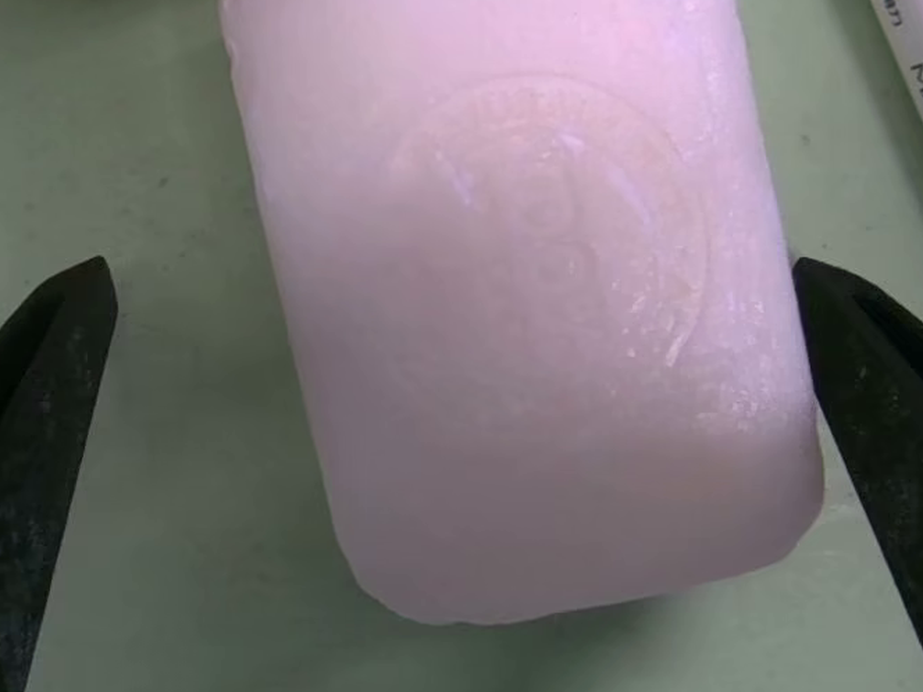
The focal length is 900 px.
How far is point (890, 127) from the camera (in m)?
0.124
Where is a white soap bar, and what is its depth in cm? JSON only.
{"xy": [491, 50], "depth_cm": 10.1}
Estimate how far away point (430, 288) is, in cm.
10.3
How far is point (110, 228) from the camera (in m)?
0.132
